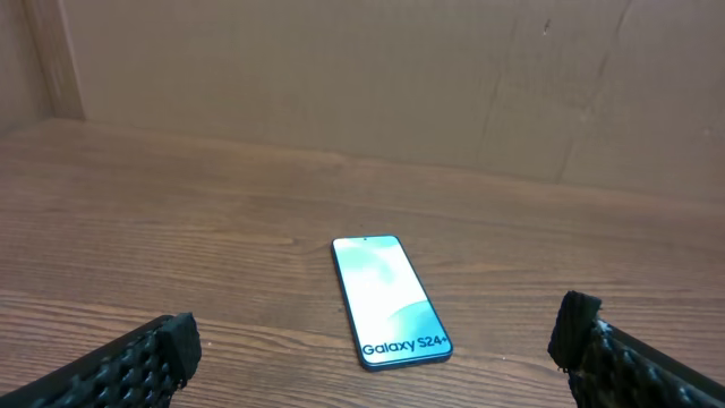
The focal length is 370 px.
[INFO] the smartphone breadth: 7.4cm.
